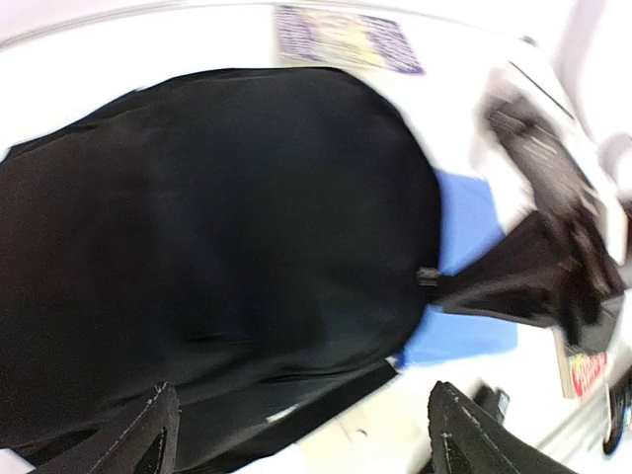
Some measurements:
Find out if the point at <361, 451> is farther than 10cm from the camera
Yep
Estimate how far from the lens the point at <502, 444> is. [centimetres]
5.6cm
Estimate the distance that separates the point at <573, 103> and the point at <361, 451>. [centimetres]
82.1cm
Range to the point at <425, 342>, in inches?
12.2in
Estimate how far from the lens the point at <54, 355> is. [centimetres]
16.5cm
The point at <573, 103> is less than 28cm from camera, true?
Nope
